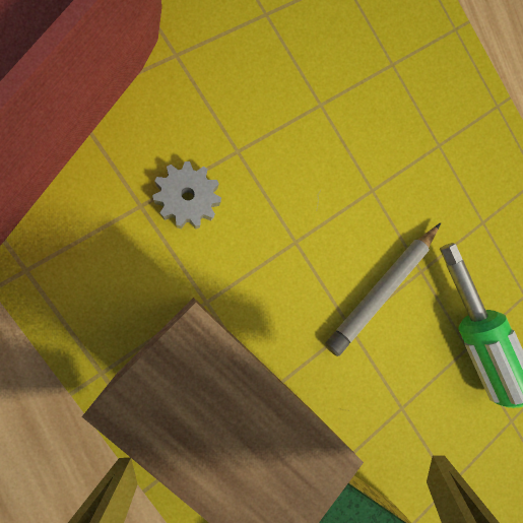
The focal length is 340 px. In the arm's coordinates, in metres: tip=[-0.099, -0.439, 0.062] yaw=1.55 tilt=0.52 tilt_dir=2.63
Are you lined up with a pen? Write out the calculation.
Pen: at (380, 293)
Where the gripper would land: (281, 469)
Error right in the image ≈ 0.065 m
Error up in the image ≈ 0.058 m
Image right, in the arm's axes = (cos(yaw), sin(yaw)) = (cos(1.55), sin(1.55)) = (0.021, 1.000)
Image up, in the arm's axes = (-sin(yaw), cos(yaw)) = (-1.000, 0.021)
Move = error right × image right + error up × image up = 0.065 × (0.021, 1.000) + 0.058 × (-1.000, 0.021) = (-0.057, 0.066) m
New position = tip + move = (-0.099, -0.439) + (-0.057, 0.066) = (-0.156, -0.373) m
Distance to move = √((-0.057)² + 0.066²) = 0.087 m
Lined up (within 0.02 m)? 0.087 ≥ 0.02, so no
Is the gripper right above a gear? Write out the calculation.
Gear: at (183, 186)
Where the gripper would land: (281, 469)
Error right in the image ≈ -0.034 m
Error up in the image ≈ 0.108 m
Image right, in the arm's axes = (cos(yaw), sin(yaw)) = (cos(1.55), sin(1.55)) = (0.021, 1.000)
Image up, in the arm's axes = (-sin(yaw), cos(yaw)) = (-1.000, 0.021)
Move = error right × image right + error up × image up = -0.034 × (0.021, 1.000) + 0.108 × (-1.000, 0.021) = (-0.109, -0.032) m
New position = tip + move = (-0.099, -0.439) + (-0.109, -0.032) = (-0.208, -0.471) m
Distance to move = √((-0.109)² + (-0.032)²) = 0.114 m
Lined up (within 0.02 m)? 0.114 ≥ 0.02, so no
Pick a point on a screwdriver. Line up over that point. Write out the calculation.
Screwdriver: at (491, 342)
Where the gripper would land: (281, 469)
Error right in the image ≈ 0.121 m
Error up in the image ≈ 0.033 m
Image right, in the arm's axes = (cos(yaw), sin(yaw)) = (cos(1.55), sin(1.55)) = (0.021, 1.000)
Image up, in the arm's axes = (-sin(yaw), cos(yaw)) = (-1.000, 0.021)
Move = error right × image right + error up × image up = 0.121 × (0.021, 1.000) + 0.033 × (-1.000, 0.021) = (-0.030, 0.122) m
New position = tip + move = (-0.099, -0.439) + (-0.030, 0.122) = (-0.129, -0.317) m
Distance to move = √((-0.030)² + 0.122²) = 0.126 m
Lined up to begin with (within 0.02 m)? 0.126 ≥ 0.02, so no
